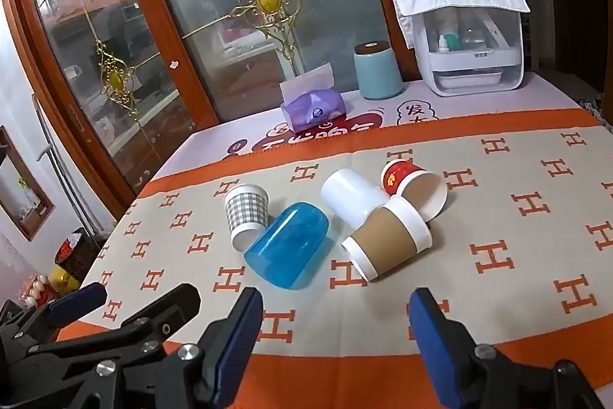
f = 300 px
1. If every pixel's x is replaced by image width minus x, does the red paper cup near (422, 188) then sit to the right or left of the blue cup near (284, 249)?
left
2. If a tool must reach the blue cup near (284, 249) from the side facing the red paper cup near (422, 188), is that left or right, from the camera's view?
right
